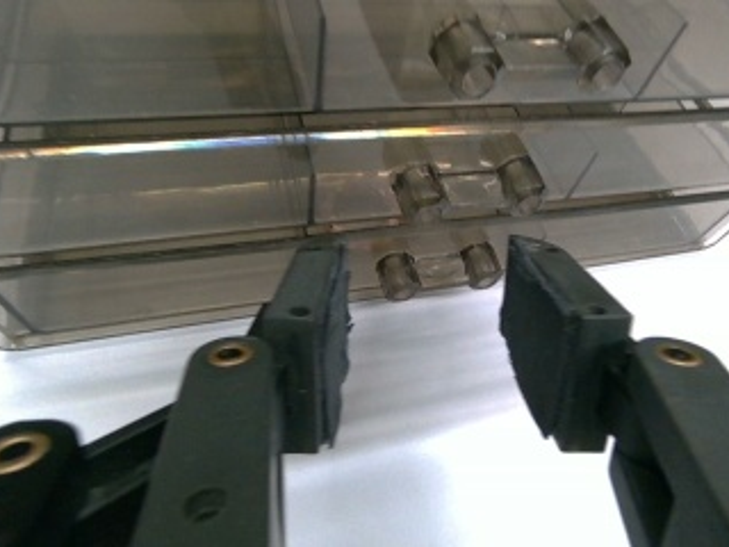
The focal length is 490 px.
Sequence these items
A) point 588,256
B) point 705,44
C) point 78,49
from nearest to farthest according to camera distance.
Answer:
point 78,49 → point 705,44 → point 588,256

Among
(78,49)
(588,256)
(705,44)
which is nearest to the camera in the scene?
(78,49)

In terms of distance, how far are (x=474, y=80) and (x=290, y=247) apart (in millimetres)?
58

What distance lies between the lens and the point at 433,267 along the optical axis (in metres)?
0.144

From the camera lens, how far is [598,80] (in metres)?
0.087

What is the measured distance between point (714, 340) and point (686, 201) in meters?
0.048

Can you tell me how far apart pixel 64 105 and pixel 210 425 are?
0.057 meters

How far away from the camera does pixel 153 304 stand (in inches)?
5.13

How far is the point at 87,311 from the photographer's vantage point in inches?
5.00

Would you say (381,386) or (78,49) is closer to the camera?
(78,49)

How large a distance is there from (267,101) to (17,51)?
0.117 ft

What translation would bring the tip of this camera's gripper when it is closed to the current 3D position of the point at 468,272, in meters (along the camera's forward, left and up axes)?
(0.030, -0.013, 0.007)

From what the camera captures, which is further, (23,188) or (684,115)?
(684,115)

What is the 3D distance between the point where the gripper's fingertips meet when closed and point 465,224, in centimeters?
2.9

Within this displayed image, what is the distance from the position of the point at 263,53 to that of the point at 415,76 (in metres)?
0.027

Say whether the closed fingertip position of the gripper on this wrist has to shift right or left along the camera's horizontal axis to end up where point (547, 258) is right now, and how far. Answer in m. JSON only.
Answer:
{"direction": "right", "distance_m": 0.018}

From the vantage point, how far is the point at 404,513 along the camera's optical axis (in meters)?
0.116

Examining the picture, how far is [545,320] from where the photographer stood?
0.275 ft

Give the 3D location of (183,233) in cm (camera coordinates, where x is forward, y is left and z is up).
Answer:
(11.1, 4.0, 0.9)

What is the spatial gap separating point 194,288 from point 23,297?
0.120 ft

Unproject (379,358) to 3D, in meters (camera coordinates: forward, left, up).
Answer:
(0.137, -0.004, -0.024)

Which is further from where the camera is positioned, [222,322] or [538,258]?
[222,322]

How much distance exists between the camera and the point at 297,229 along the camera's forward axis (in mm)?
118

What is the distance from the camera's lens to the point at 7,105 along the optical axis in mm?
79

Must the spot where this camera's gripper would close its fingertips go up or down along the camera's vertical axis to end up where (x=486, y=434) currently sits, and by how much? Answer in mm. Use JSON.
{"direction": "down", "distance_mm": 36}

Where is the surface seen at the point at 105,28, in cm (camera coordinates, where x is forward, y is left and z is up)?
(7.2, 3.7, 3.5)

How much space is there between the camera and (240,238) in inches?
4.59
